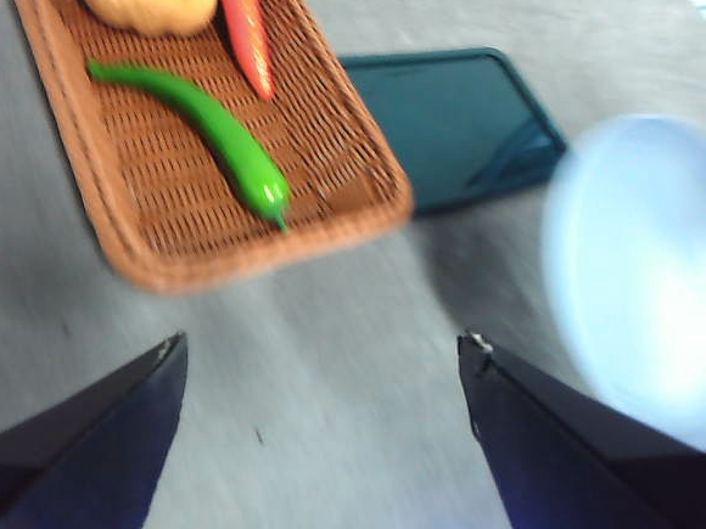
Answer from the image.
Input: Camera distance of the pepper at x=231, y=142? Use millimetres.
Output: 360 mm.
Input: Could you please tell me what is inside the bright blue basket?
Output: The basket is brown, not blue; it holds vegetables.
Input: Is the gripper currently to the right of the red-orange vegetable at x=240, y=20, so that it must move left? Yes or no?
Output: Yes.
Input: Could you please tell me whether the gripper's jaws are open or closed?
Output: They are open.
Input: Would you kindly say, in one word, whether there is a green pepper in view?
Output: Yes
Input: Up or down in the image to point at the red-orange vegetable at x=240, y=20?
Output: Up.
